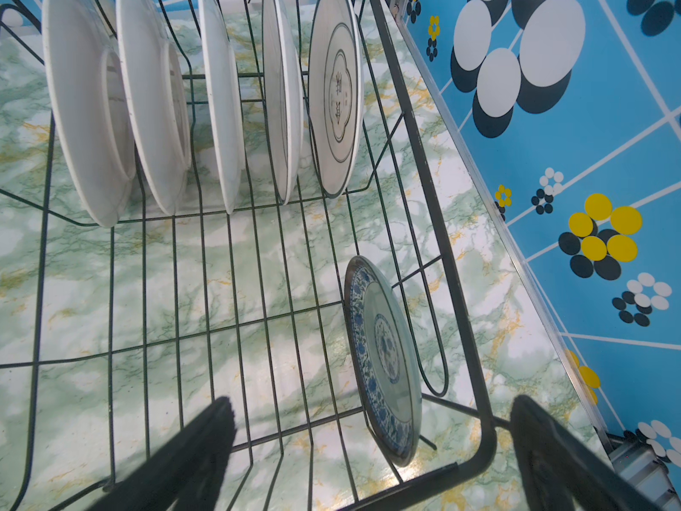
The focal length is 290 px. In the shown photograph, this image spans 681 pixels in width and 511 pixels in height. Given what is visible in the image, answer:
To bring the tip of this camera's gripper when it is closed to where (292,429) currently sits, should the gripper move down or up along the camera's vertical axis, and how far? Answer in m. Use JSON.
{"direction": "down", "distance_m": 0.108}

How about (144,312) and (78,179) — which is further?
(144,312)

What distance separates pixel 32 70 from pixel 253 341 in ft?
1.309

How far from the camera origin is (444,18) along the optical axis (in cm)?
43.0

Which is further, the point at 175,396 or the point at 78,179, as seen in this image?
the point at 175,396

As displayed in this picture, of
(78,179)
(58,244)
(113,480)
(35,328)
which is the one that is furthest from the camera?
(58,244)

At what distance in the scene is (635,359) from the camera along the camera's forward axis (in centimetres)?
30.2

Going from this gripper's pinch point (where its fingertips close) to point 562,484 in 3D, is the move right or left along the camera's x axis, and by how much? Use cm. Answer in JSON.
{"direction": "right", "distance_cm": 4.4}

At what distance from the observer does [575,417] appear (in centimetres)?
31.6

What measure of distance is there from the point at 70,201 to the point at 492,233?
49.5cm

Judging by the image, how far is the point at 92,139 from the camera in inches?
8.67

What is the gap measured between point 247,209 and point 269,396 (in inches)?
7.41

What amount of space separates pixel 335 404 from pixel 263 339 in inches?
3.83

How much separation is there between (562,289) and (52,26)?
1.758 feet

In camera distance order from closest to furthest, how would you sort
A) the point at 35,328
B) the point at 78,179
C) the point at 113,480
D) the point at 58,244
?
1. the point at 78,179
2. the point at 113,480
3. the point at 35,328
4. the point at 58,244

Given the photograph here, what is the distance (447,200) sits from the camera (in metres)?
0.380

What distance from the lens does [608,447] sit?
339 mm

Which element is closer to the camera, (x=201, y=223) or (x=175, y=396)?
(x=175, y=396)

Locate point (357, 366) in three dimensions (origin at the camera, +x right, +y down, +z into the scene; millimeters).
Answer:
(20, 108, 299)

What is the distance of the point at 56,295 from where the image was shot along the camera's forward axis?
30.2cm

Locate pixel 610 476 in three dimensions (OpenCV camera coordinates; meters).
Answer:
(0.058, 0.044, 0.057)

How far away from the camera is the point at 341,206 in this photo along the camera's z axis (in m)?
0.358

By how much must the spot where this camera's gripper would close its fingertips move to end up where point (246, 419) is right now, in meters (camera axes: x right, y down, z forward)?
(-0.097, 0.097, 0.188)

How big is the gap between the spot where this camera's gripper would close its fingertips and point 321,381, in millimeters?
220

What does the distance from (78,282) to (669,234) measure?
1.879 ft

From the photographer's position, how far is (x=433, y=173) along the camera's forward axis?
389 mm

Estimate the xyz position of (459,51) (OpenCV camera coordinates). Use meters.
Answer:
(0.184, -0.292, 0.418)
